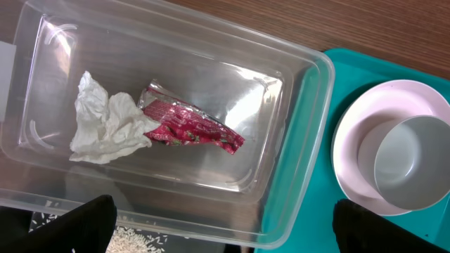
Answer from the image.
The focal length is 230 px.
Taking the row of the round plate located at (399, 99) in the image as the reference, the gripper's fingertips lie below it.
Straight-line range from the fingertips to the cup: 0.342 meters.
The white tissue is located 0.189 meters from the end effector's fingertips.
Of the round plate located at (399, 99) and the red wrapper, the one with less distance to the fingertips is the red wrapper.
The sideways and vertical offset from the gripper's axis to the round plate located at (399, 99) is 0.240 meters to the right and 0.031 meters down.
